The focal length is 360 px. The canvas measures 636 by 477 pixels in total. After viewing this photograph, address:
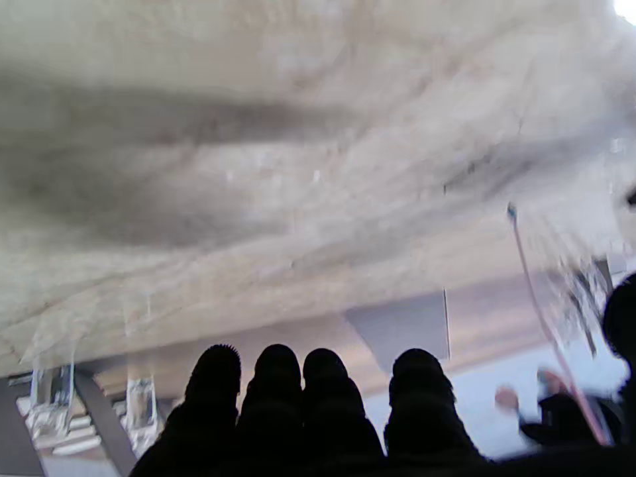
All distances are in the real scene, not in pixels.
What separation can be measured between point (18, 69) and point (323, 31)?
104mm

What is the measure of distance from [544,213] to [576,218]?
8.2 centimetres

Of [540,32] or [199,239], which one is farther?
[199,239]

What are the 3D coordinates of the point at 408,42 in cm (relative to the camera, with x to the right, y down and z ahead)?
(3.7, -8.0, 14.6)

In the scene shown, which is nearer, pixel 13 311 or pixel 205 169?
pixel 205 169

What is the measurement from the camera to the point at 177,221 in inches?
8.63

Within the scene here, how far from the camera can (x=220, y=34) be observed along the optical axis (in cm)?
12.5

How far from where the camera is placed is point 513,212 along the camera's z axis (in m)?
0.348

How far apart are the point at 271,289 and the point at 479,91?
0.859 feet

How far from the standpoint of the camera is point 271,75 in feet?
0.474

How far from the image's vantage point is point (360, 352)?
1.829 ft

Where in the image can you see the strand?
(550, 336)

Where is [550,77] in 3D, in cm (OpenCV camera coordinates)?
(12.1, -8.4, 18.5)

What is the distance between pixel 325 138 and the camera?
7.33 inches

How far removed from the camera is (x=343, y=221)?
0.906 ft

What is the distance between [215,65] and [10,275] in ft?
0.660

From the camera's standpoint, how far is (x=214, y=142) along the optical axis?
170 mm

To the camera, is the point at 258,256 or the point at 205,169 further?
the point at 258,256
